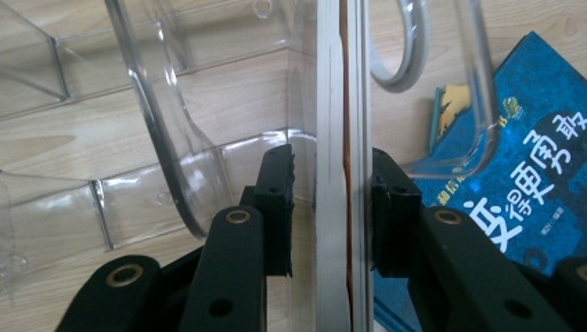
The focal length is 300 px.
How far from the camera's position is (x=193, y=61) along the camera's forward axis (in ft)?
0.682

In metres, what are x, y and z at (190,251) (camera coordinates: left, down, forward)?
(0.069, 0.057, 0.201)

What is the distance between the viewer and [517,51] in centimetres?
20.2

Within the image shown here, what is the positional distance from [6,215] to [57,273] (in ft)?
0.161

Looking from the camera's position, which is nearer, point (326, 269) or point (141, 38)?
point (326, 269)

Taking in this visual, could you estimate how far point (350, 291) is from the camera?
82 millimetres

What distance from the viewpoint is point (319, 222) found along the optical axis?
82 millimetres

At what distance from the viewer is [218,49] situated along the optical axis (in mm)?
210

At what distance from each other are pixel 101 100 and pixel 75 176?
5.3 centimetres

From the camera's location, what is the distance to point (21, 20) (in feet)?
0.653

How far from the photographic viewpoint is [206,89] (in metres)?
0.208

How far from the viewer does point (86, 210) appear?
0.196 meters

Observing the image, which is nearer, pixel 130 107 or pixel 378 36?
pixel 130 107

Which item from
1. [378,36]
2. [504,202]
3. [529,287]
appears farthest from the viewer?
[378,36]

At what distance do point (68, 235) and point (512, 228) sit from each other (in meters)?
0.289

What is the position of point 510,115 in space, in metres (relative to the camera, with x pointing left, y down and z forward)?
(-0.144, -0.034, 0.198)

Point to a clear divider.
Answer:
[302, 119]

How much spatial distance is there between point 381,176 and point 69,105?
0.212 meters

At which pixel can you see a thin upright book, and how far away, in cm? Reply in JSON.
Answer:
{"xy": [345, 139], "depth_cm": 8.4}
